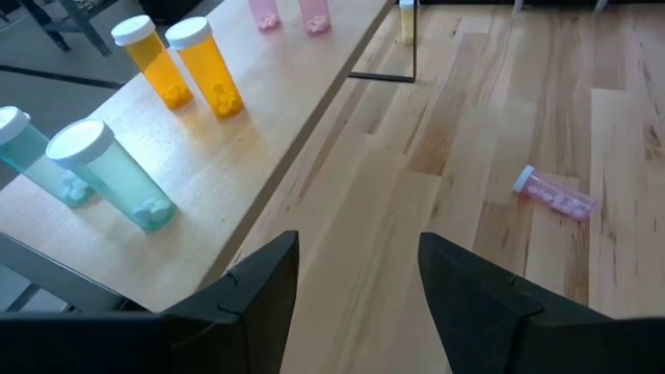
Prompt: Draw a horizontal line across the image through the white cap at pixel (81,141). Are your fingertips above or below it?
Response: below

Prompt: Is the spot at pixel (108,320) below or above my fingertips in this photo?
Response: below

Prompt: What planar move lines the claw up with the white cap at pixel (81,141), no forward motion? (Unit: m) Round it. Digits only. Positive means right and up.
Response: (-0.12, 0.02)

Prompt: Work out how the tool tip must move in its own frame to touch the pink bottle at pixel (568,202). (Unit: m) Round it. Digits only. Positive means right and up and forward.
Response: (0.20, -0.06, 0.18)

